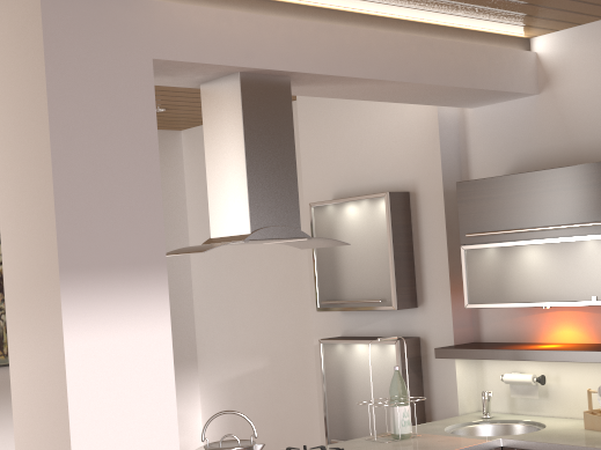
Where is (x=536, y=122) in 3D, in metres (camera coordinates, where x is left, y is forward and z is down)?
(-1.11, 4.89, -0.48)

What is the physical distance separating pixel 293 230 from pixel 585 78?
1678 mm

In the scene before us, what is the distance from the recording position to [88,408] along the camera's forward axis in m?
3.19

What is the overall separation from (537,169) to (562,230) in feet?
1.80

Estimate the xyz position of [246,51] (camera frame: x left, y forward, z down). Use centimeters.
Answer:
(20, 373, -63)

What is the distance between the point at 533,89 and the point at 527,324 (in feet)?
3.66

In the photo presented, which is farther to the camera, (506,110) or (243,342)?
(243,342)

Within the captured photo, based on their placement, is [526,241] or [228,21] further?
[526,241]

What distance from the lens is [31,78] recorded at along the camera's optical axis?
3264 millimetres

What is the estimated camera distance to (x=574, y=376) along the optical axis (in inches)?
187

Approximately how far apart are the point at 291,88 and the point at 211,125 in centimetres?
34

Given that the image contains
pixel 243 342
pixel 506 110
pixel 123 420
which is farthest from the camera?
pixel 243 342

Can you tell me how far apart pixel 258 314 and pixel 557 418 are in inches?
89.1

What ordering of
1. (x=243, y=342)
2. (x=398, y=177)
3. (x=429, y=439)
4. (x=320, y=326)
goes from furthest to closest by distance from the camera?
(x=243, y=342) > (x=320, y=326) > (x=398, y=177) > (x=429, y=439)

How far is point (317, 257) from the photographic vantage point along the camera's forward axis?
561cm

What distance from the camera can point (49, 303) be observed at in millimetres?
3224

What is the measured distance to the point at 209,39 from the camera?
3623 mm

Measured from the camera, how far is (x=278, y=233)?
3.85m

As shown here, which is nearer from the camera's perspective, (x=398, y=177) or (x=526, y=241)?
(x=526, y=241)

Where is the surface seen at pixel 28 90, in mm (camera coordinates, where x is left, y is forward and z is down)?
(871, 3286, -429)

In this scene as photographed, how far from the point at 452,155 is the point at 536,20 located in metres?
0.90

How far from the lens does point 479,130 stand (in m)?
5.14

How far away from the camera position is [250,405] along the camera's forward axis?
21.6ft
